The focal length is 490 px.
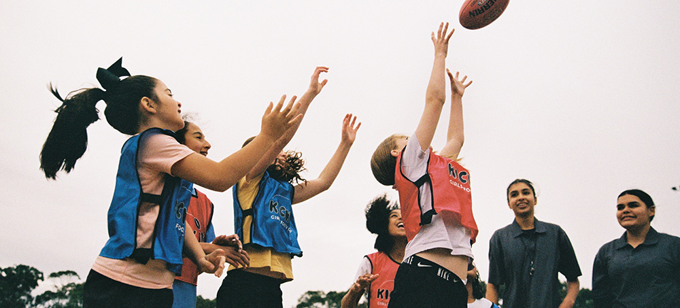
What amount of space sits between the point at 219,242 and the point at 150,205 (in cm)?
63

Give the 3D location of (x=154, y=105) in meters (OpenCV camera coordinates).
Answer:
(-1.03, -0.27, 2.70)

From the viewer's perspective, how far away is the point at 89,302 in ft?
7.08

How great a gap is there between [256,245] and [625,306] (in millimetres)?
3697

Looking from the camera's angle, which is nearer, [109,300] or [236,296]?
[109,300]

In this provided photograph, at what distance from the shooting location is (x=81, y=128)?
2641mm

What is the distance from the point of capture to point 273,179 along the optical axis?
416 centimetres

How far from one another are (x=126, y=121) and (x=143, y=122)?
92mm

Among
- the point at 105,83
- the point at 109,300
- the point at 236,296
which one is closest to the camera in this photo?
the point at 109,300

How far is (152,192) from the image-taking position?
7.79 ft

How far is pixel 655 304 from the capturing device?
4684 mm

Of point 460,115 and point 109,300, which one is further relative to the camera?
point 460,115

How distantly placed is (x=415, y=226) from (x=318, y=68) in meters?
1.59

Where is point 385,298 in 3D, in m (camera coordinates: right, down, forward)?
(0.45, 1.41, 4.74)

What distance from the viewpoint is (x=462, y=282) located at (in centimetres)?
290

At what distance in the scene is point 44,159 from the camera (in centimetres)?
254

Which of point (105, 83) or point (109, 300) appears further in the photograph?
point (105, 83)

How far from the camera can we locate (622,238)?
5305 millimetres

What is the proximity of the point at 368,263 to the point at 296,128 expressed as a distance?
79.8 inches

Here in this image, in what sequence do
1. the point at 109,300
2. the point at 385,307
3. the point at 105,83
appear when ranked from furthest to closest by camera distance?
the point at 385,307 > the point at 105,83 > the point at 109,300

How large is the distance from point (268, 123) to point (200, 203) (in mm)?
2487

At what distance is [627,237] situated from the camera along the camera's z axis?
5.28 meters

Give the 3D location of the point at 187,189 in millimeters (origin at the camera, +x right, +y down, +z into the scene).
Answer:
(-904, 209, 2879)
